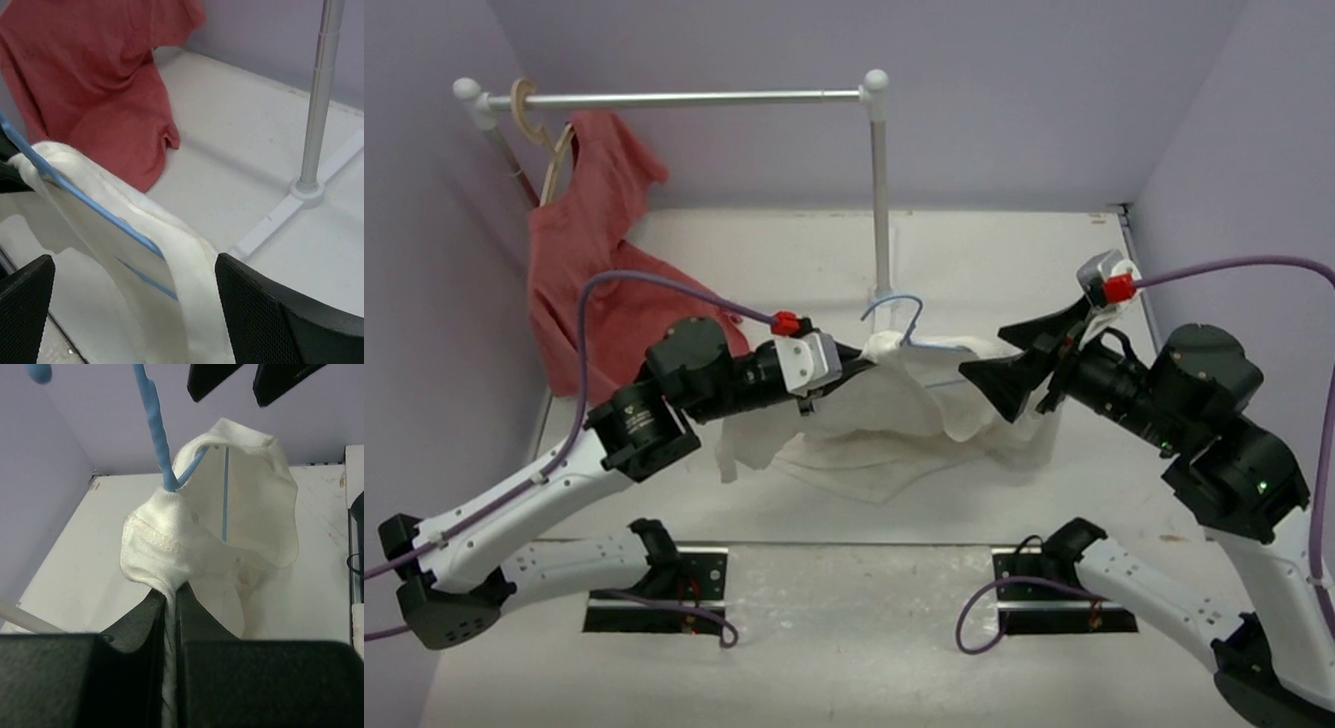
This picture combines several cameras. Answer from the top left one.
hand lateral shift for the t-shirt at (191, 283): 29mm right
